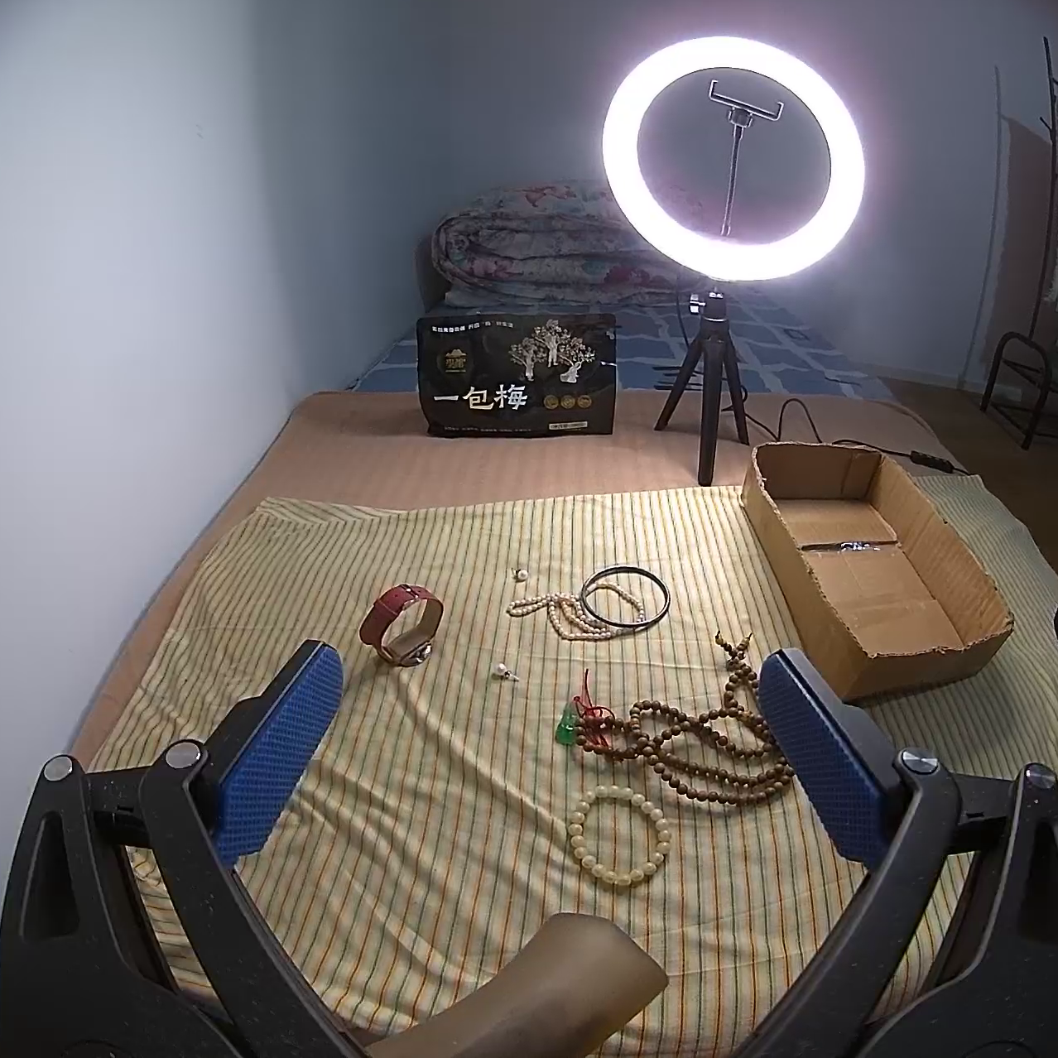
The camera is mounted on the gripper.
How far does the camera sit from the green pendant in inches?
11.8 inches.
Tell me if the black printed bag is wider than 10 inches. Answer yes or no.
No.
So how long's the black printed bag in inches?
9.3 inches.
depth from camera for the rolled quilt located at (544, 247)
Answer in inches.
45.2 inches.
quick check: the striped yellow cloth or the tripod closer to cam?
The striped yellow cloth.
